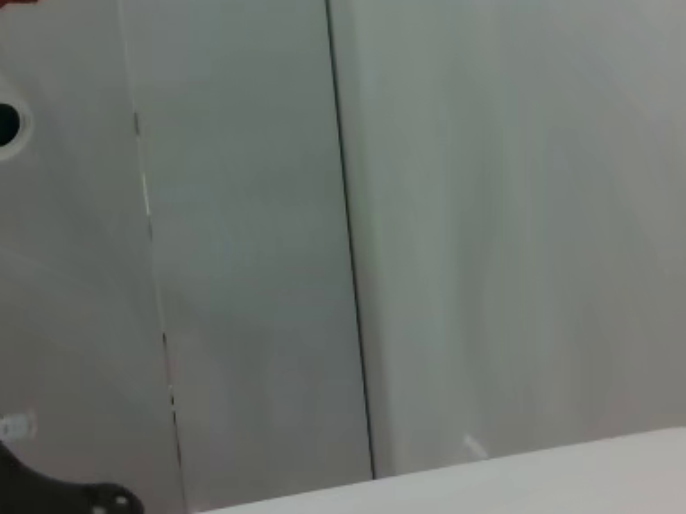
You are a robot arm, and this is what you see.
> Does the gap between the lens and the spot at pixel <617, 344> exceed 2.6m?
No
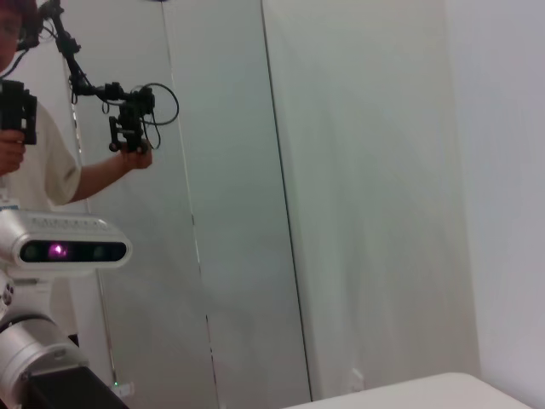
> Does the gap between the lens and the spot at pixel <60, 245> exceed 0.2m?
Yes
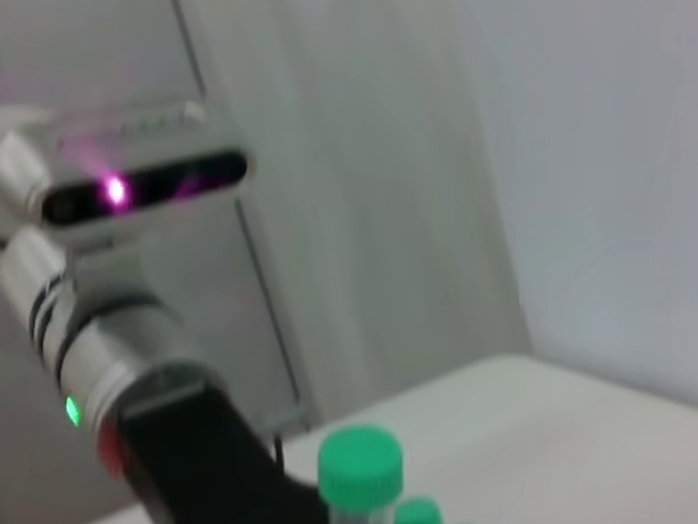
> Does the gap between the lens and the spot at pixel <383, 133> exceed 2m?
No
